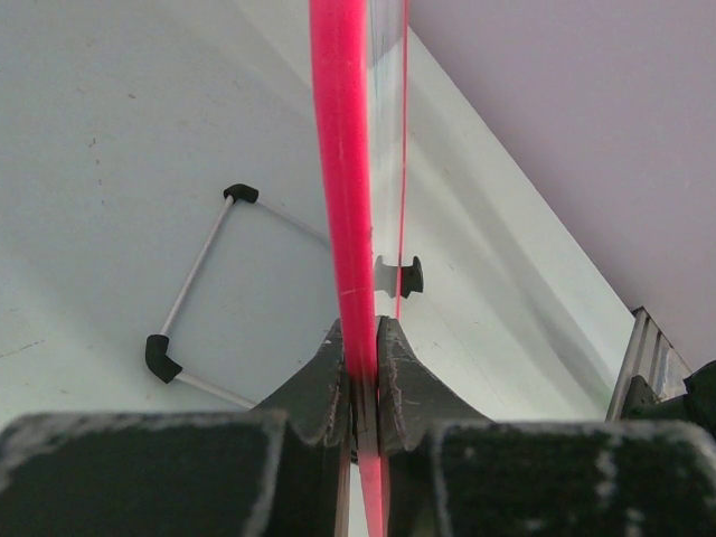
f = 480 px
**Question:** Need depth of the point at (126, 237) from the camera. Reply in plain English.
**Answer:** The camera is 281 mm from the point at (126, 237).

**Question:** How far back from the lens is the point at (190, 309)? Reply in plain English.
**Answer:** Roughly 281 mm.

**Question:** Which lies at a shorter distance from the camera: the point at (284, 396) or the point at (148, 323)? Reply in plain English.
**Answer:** Going with the point at (284, 396).

